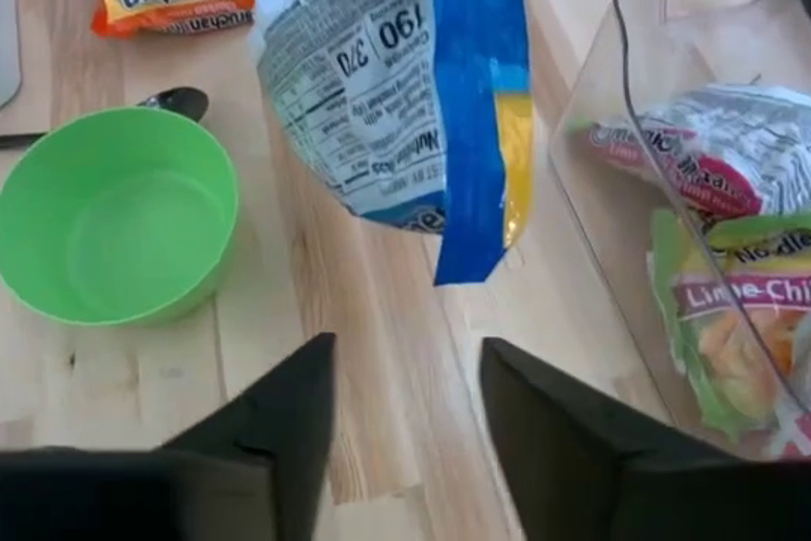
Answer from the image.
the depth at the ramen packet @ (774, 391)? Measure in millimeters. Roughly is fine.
201 millimeters

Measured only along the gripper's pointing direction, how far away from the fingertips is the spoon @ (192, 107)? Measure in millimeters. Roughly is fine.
199 millimeters

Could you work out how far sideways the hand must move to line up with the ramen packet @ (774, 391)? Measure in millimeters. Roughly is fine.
right 159 millimeters

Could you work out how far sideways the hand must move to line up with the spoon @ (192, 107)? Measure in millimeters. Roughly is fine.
left 110 millimeters

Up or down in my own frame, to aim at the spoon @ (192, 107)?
up

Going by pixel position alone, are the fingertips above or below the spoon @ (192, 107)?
below

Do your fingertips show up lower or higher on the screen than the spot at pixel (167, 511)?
higher

